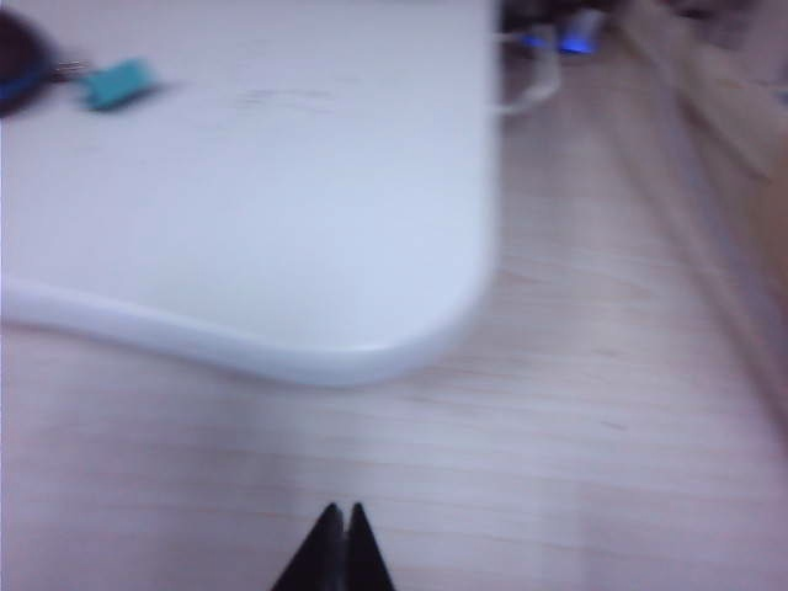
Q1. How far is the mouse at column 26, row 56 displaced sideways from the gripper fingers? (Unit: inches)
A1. 5.6 left

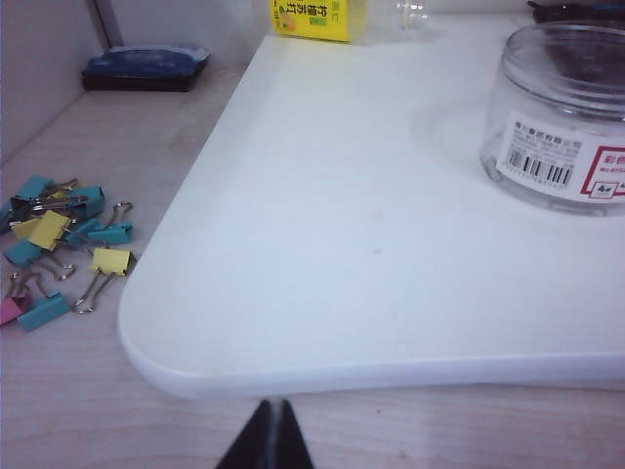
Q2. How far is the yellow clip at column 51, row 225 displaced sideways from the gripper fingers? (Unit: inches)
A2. 7.0 left

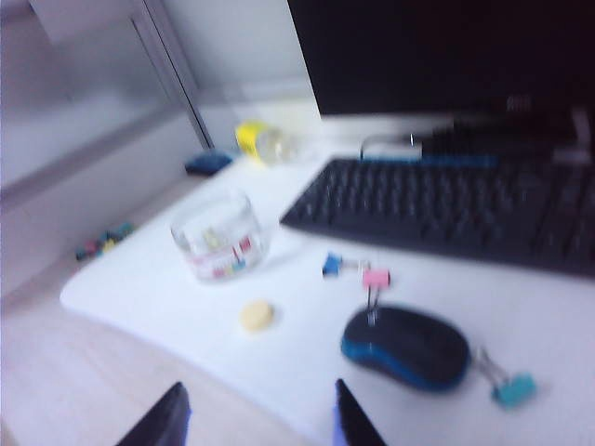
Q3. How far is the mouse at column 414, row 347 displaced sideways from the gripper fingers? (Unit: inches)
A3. 3.4 right

